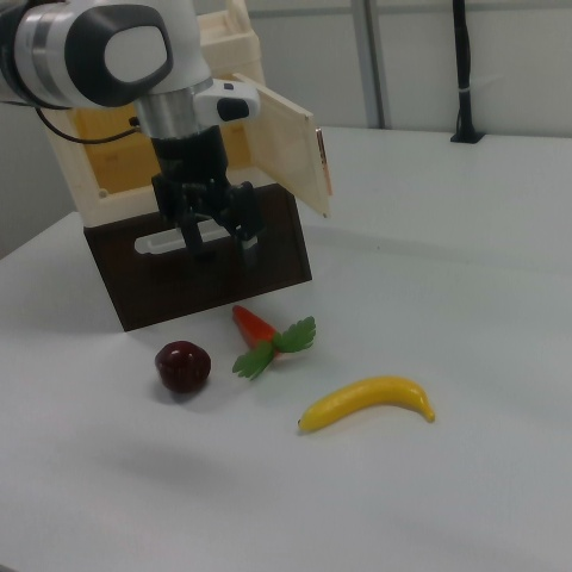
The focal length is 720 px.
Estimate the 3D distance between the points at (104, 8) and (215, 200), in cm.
23.6
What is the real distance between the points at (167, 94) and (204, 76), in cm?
4.5
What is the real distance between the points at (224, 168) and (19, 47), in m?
0.233
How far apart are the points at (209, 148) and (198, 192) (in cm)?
6.2
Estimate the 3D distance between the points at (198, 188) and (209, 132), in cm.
6.6
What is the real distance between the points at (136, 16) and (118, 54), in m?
0.045
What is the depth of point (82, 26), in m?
0.631
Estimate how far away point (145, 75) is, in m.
0.675
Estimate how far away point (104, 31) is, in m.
0.636
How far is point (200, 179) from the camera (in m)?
0.794
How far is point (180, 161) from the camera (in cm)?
78.0
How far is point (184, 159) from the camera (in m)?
0.778
